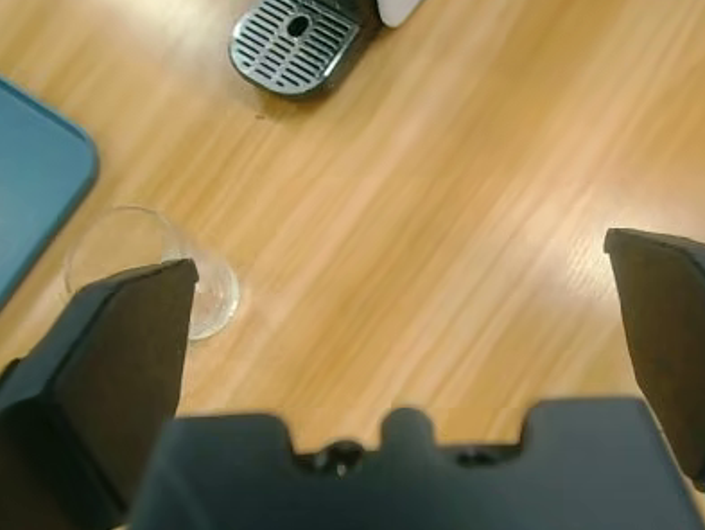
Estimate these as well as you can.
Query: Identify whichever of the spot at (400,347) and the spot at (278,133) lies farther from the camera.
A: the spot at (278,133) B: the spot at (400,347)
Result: A
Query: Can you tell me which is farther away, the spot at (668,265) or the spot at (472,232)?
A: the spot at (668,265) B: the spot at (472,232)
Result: B
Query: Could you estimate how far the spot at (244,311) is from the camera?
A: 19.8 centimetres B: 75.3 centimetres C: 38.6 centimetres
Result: C
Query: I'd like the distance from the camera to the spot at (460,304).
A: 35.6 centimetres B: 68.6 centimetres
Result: A
